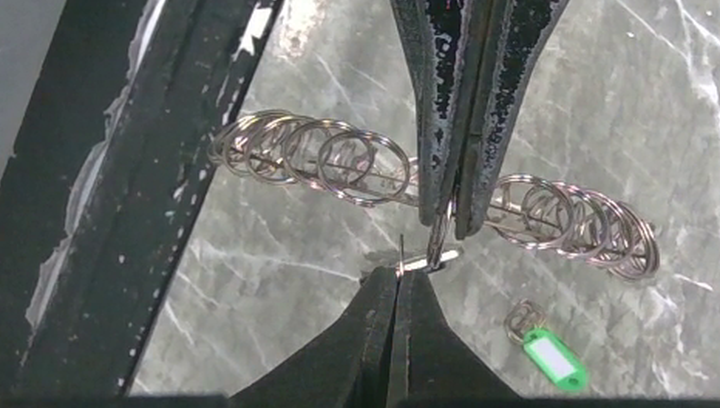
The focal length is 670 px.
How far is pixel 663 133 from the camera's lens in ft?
1.313

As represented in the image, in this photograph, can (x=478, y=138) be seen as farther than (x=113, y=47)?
No

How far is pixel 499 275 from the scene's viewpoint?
0.415 m

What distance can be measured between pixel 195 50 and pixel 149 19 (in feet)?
0.108

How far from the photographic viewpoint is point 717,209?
0.400m

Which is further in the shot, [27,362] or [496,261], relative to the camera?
[27,362]

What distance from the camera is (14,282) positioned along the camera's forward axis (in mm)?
439

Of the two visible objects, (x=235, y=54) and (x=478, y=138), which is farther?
(x=235, y=54)

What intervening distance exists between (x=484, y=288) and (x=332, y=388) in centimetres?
34.6

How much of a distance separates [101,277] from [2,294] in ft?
0.206

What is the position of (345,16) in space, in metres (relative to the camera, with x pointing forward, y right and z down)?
(0.414, -0.008, -0.115)

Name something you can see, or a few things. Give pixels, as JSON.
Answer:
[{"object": "small metal ring", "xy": [433, 258]}]

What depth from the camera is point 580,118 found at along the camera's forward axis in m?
0.404

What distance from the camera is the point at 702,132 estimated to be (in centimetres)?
39.8

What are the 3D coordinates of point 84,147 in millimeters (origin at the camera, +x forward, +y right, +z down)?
(429, -168, -35)

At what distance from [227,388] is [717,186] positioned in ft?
1.099

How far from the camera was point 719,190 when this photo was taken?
0.399 m

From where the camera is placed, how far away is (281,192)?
0.425 meters
